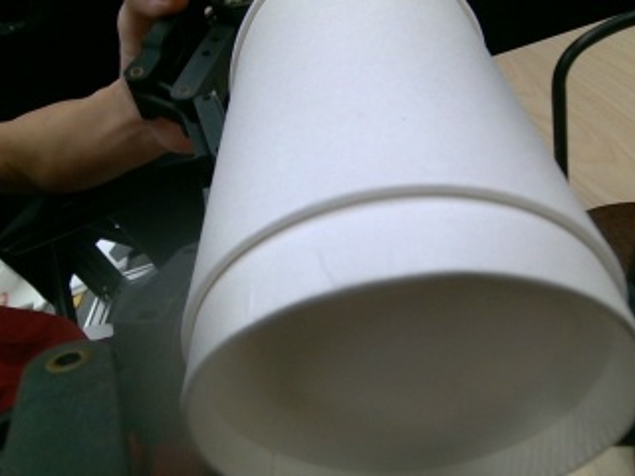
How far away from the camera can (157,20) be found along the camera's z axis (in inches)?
7.23

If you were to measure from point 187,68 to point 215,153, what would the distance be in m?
0.04

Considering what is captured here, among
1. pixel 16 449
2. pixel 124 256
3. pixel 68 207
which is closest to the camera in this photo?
pixel 16 449

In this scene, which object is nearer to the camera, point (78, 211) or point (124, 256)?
point (78, 211)

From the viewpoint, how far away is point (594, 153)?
0.31 metres

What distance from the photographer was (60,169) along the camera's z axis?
0.39 metres

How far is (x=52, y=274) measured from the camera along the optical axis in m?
1.32

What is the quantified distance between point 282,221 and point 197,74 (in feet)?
0.42

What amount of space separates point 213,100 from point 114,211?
0.32 metres

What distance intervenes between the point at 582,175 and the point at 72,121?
1.304ft

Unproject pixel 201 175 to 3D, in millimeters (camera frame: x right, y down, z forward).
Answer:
(-111, -60, 418)

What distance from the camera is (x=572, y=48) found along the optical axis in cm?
18.5

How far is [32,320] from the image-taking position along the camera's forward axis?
373 millimetres

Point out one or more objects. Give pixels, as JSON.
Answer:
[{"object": "cup", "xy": [383, 149]}]

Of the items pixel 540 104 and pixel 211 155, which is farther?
pixel 540 104

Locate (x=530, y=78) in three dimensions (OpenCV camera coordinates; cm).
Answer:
(21.5, -16.1, 42.2)

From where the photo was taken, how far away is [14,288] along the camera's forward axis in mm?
1769

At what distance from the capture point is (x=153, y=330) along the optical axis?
0.07 metres
